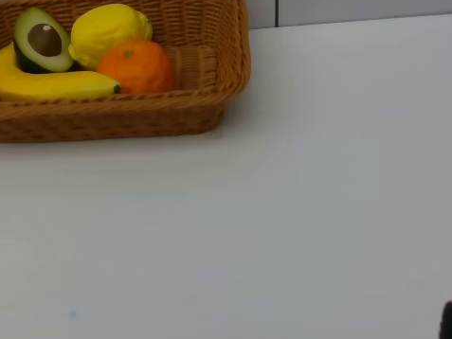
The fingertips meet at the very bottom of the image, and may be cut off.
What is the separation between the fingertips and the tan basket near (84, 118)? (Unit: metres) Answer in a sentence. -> The fingertips are 0.431 meters from the tan basket near (84, 118).
